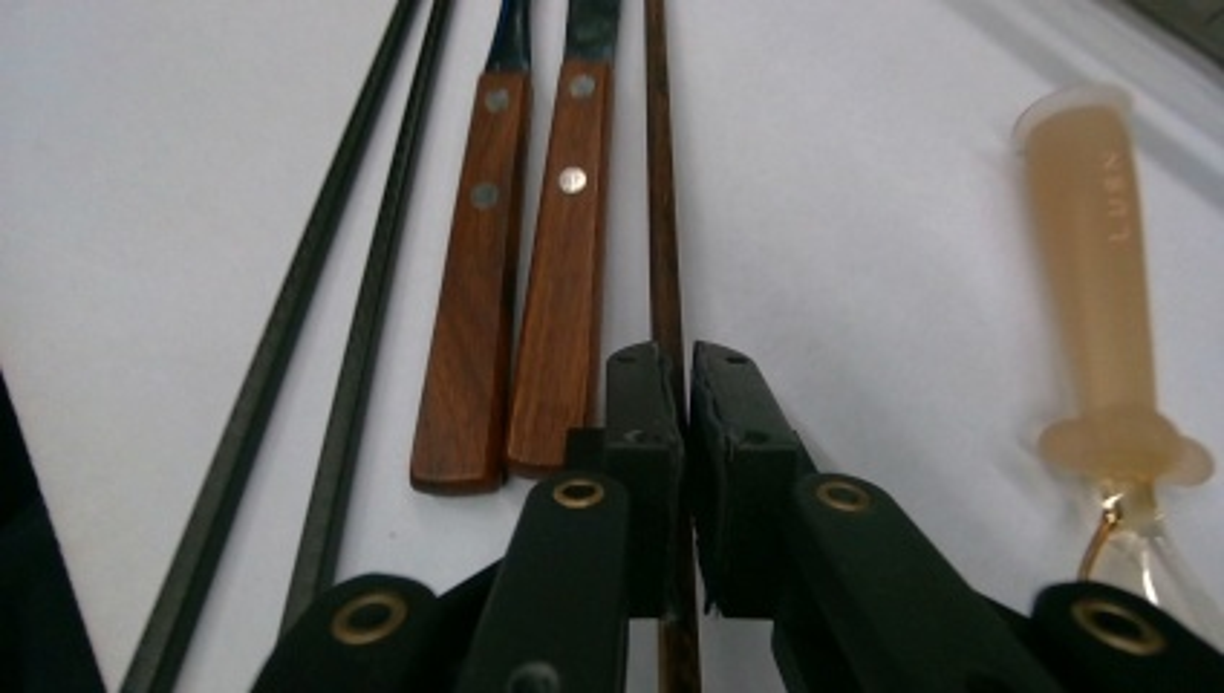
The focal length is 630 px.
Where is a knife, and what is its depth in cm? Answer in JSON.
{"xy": [558, 339], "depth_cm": 11.7}
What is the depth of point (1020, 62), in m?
0.15
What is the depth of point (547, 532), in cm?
6.0
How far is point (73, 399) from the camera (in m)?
0.13
